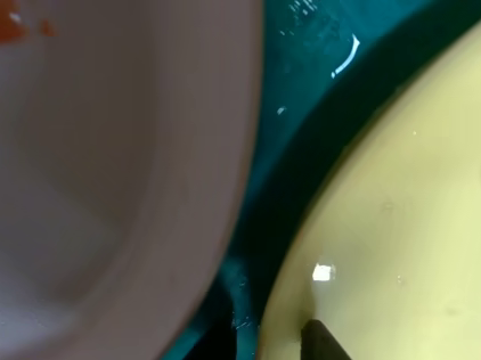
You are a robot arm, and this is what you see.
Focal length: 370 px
**Question:** How far are you from the white plate located at (78, 123)? Measure from the fingertips.
**Answer:** Distance is 6.6 cm.

